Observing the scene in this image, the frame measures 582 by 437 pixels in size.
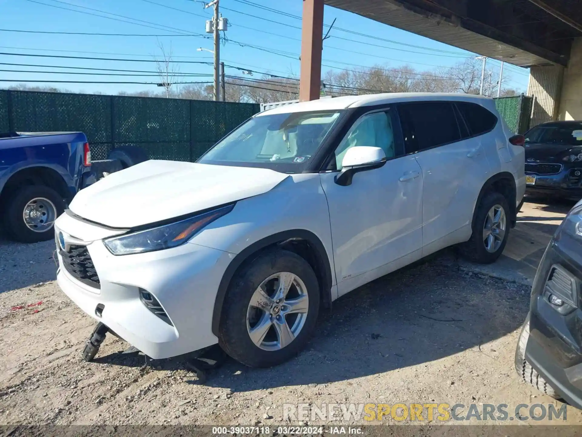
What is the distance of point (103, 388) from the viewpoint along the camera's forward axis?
9.50ft

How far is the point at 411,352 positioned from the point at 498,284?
5.72 ft

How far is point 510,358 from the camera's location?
3.20 meters

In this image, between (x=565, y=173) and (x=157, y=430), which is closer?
(x=157, y=430)

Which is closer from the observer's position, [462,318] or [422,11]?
[462,318]

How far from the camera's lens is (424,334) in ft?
11.6

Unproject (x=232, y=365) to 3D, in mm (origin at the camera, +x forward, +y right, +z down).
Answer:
(3131, -403, 1019)

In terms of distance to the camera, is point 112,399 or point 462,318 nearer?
point 112,399

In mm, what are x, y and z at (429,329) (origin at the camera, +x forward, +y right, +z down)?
(3633, 1116, 894)

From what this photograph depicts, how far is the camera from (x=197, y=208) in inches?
106

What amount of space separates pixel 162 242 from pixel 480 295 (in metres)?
3.11

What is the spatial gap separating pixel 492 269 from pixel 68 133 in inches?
235

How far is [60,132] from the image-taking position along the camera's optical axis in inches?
279

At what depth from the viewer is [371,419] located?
259 cm

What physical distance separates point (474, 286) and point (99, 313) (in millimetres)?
3461

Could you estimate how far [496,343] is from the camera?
341 cm

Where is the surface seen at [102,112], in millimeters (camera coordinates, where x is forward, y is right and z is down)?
(10508, -4392, -2473)

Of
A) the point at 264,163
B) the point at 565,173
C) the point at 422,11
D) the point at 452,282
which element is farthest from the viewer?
the point at 422,11

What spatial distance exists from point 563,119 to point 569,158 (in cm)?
1093

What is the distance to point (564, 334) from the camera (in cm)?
217

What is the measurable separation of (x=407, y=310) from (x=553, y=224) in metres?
4.43

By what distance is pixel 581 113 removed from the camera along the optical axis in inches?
663

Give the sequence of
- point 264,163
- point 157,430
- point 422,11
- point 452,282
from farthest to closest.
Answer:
point 422,11
point 452,282
point 264,163
point 157,430
